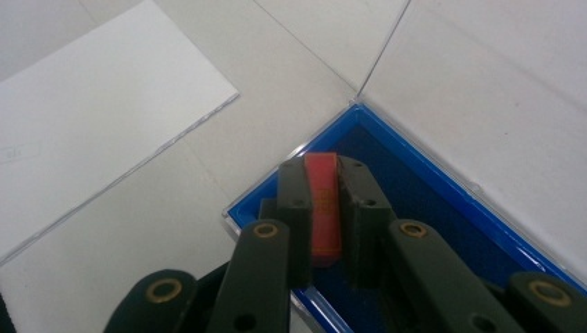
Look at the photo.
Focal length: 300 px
Looking at this photo, what's the depth of the shallow blue box at (443, 201)? Write numbers in words. one hundred thirty millimetres
Looking at this photo, what's the depth of point (471, 261)? Write numbers in words. one hundred twenty millimetres
Looking at this photo, what's the depth of point (276, 88)? Write numbers in words. one hundred seventy-four millimetres
Looking at this photo, what's the depth of point (517, 221)? Write numbers in words. one hundred thirty-nine millimetres
Looking at this photo, what's the depth of point (553, 271)? Write numbers in words. one hundred fourteen millimetres
